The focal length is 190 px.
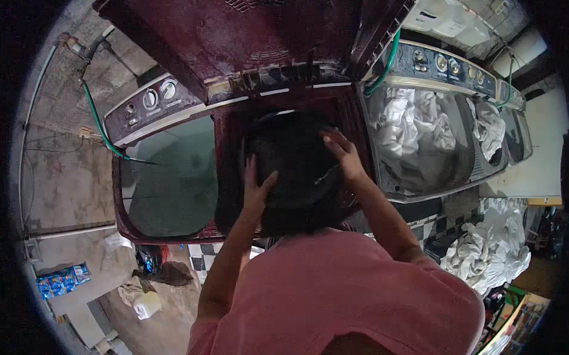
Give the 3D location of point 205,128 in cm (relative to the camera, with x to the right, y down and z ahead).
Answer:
(-38.6, -23.6, 82.3)

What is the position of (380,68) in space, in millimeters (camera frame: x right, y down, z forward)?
(284, -332, 431)

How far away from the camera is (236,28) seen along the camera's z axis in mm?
251

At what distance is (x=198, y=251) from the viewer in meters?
1.354

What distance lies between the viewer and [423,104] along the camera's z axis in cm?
59.0

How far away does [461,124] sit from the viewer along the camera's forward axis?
507 mm

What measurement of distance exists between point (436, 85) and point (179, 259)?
2.054 metres

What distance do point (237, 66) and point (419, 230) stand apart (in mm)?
1764

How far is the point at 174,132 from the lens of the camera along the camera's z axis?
0.775m

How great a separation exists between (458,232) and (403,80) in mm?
1673

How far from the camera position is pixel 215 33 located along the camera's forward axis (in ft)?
0.825

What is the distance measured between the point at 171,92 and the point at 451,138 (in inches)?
41.62

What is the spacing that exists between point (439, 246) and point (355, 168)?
159.4cm

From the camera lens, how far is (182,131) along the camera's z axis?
0.791 m

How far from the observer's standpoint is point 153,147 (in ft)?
2.462

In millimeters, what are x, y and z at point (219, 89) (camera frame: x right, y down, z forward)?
(-168, -225, 416)

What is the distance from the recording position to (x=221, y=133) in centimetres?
50.3
